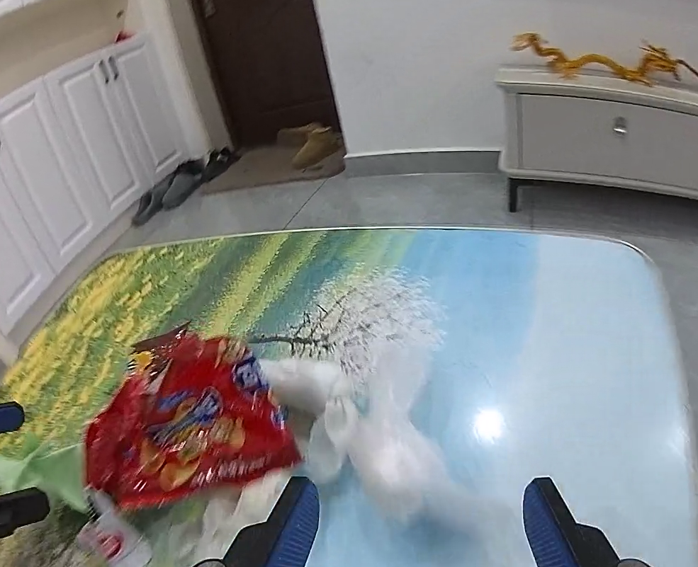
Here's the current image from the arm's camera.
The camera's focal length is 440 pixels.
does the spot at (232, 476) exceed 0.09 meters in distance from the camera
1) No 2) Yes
2
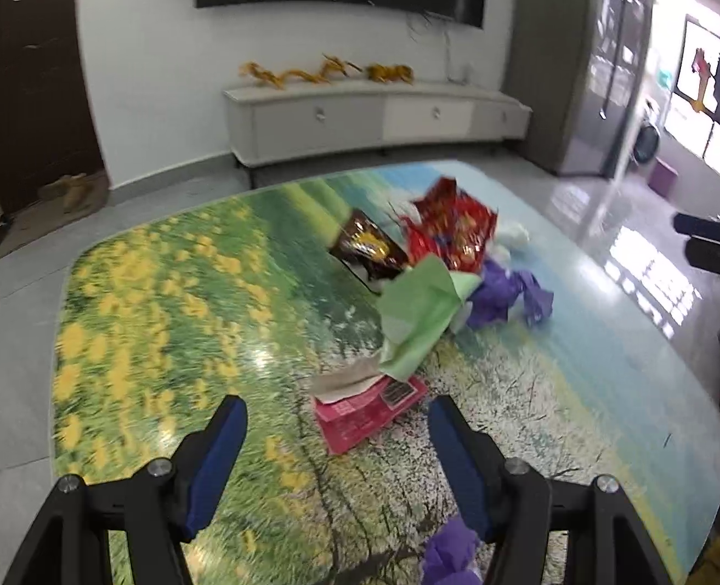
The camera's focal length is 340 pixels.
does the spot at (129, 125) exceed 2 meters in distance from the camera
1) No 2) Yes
1
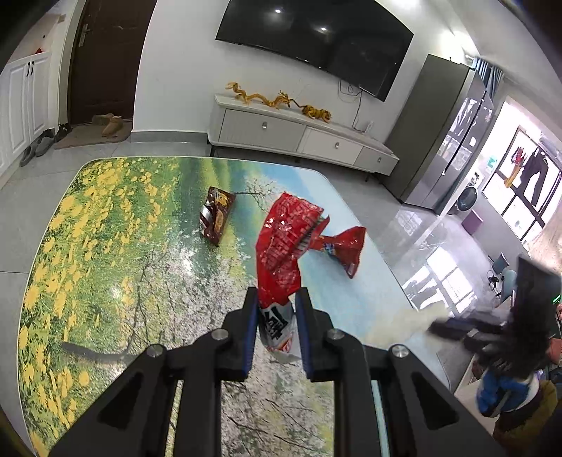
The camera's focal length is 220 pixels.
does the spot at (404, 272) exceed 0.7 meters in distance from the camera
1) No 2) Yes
2
